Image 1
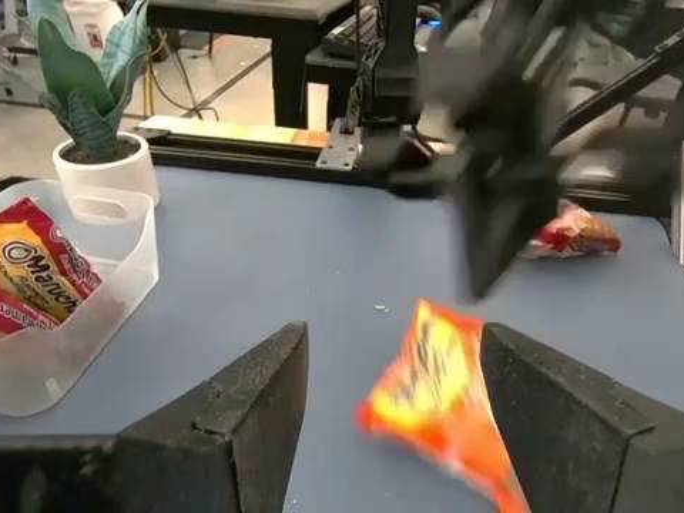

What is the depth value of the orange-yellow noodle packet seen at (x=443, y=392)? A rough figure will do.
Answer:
Estimated at 12 inches.
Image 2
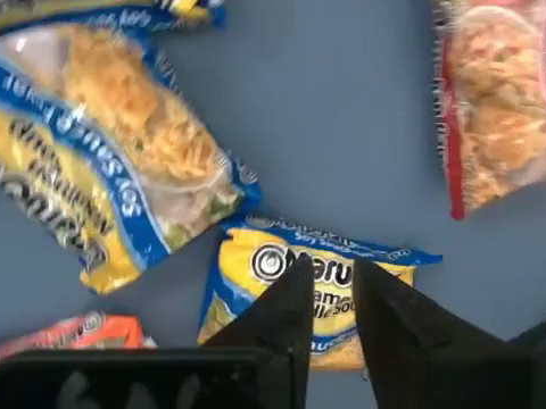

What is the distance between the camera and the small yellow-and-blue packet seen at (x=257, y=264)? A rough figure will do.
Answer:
It's 8 inches away.
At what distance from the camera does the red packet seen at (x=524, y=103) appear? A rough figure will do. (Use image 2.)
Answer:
Somewhere near 6 inches.
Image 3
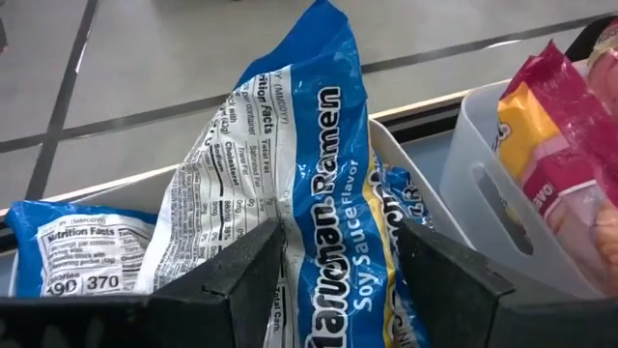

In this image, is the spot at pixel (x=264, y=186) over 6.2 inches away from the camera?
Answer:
Nope.
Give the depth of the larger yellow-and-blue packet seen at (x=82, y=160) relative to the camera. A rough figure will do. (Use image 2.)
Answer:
Depth: 6 inches.
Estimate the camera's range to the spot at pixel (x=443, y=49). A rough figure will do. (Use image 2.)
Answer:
Roughly 7 inches.
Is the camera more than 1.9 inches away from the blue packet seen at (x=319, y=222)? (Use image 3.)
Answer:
Yep.
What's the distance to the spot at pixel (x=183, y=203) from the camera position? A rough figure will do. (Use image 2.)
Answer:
The spot at pixel (x=183, y=203) sits about 7 inches away.
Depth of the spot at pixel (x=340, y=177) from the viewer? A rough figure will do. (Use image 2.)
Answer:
8 inches or so.
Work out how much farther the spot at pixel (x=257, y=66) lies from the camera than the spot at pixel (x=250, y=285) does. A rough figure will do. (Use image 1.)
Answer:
134 inches behind.
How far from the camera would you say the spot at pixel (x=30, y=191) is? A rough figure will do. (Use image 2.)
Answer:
Depth: 7 inches.
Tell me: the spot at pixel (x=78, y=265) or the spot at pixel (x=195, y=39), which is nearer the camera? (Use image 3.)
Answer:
The closer one is the spot at pixel (x=78, y=265).
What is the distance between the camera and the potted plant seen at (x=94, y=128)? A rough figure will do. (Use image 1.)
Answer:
Roughly 19 inches.
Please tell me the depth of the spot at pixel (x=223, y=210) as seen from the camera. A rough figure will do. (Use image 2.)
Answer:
I'd say 7 inches.
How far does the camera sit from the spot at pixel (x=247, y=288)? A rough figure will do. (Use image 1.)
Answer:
The depth is 18 inches.
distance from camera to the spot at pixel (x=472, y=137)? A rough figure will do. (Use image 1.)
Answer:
Approximately 11 inches.
